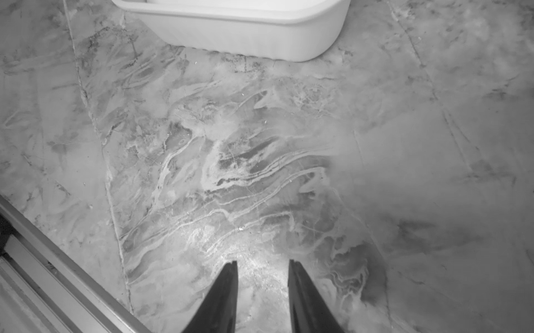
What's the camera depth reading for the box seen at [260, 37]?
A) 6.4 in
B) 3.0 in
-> A) 6.4 in
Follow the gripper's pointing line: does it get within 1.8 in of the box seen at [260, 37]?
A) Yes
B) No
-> B) No
